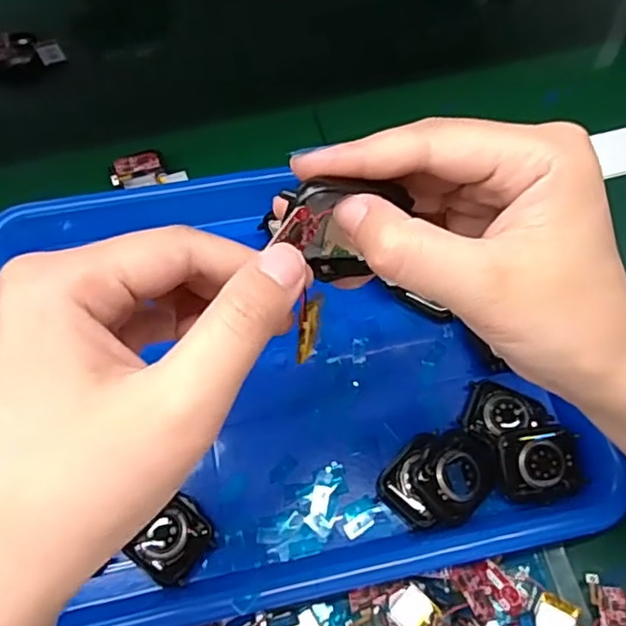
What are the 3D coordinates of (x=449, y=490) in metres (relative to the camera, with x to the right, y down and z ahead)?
(0.068, 0.088, 0.311)

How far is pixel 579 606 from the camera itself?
0.30 metres

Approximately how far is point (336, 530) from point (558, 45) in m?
1.69

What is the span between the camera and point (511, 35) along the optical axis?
1.78 meters

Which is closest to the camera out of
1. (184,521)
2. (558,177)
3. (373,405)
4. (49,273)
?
(49,273)

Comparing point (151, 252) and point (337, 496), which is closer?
point (151, 252)

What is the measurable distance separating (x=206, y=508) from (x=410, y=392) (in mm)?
126

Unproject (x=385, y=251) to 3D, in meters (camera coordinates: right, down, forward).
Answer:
(0.021, -0.018, 0.177)

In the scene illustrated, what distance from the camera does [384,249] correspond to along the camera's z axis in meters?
0.18

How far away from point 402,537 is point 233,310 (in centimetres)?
20.5

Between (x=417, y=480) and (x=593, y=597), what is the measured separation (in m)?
0.10

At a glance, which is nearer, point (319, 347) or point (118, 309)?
point (118, 309)

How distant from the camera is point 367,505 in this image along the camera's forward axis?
0.33 metres

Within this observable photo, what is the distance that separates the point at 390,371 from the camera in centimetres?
35.8

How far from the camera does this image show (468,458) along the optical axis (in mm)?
321

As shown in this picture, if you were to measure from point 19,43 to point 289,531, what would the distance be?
446 mm

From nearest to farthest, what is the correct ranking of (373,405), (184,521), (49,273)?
(49,273) < (184,521) < (373,405)

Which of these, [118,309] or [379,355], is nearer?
[118,309]

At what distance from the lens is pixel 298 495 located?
331 millimetres

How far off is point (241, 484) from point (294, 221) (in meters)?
0.19

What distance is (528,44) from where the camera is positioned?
5.680 feet

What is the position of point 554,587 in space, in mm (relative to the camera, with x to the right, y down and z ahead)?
(122, 138, 315)

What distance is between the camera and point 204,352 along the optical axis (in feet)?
0.51
